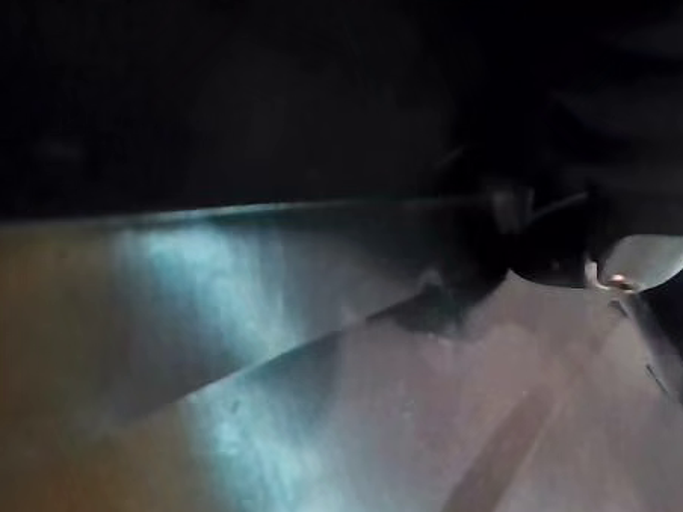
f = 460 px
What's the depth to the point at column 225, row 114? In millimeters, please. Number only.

66

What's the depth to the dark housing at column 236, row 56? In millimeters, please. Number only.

55

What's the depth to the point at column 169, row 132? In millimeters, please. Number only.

79

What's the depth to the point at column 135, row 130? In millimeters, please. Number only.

79

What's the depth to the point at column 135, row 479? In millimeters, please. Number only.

54

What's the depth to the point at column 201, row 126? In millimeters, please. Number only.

72

